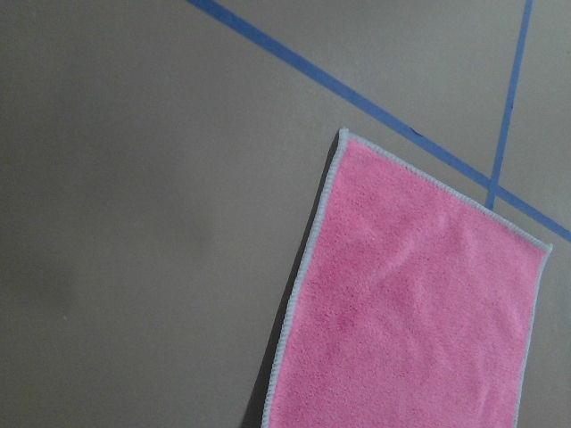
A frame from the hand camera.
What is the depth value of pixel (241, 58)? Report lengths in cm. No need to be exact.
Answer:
26 centimeters
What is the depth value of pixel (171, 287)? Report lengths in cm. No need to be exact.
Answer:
23 centimeters
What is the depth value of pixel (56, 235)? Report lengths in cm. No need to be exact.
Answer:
21 centimeters
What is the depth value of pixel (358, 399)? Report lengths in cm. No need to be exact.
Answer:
28 centimeters
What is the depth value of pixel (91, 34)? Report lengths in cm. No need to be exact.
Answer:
22 centimeters
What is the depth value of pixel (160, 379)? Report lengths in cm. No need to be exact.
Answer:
23 centimeters
